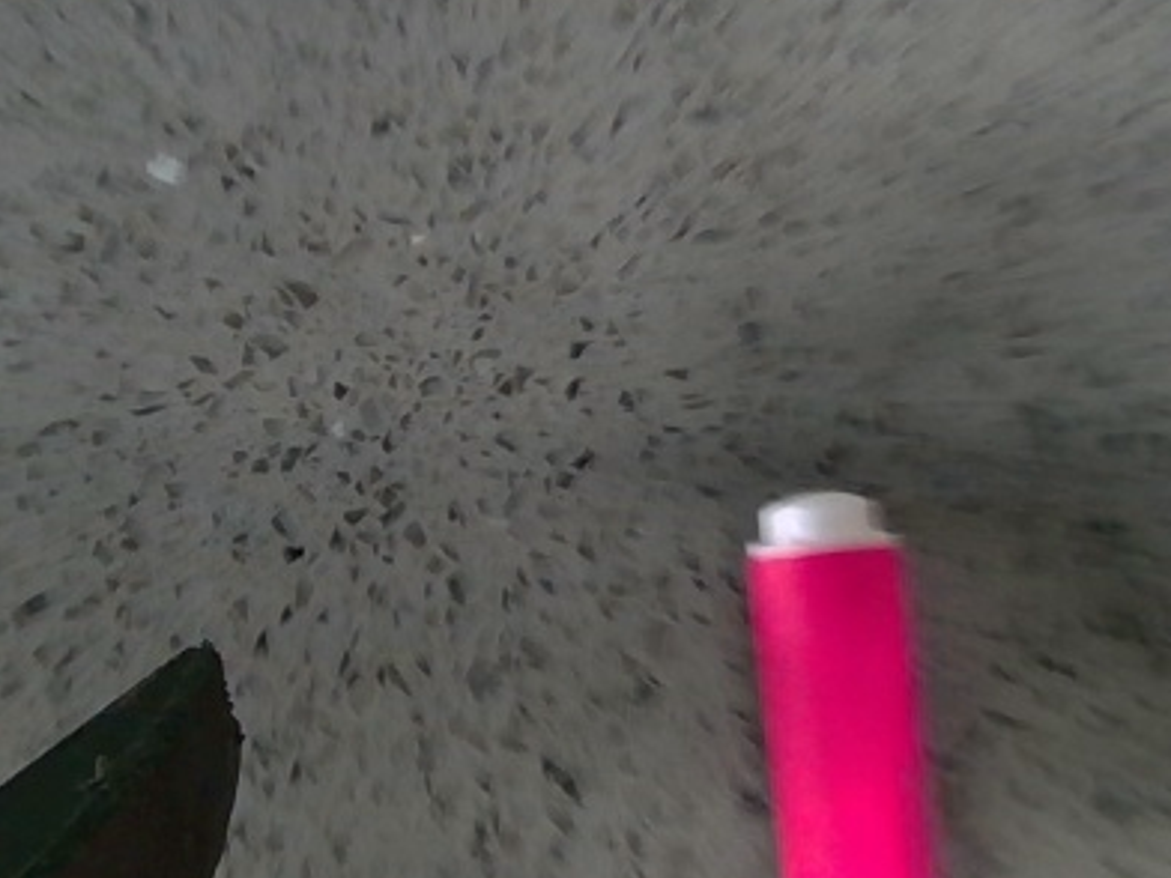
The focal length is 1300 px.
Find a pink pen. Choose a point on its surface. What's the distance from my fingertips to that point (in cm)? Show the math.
Where the fingertips would meet: pixel (750, 709), depth ≈ 10.0 cm
Pink pen: pixel (840, 685), depth ≈ 12.0 cm
Forward = object depth - fingertip depth = 12.0 - 10.0 = 2.0 cm
Right of the fingertips ≈ 1.0 cm
Down from the fingertips ≈ 0.2 cm
Total distance = √(forward² + right² + down²) = √(2.0² + 1.0² + 0.2²) = 2.2 cm
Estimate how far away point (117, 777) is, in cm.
8.1
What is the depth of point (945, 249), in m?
0.14
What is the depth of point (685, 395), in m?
0.14
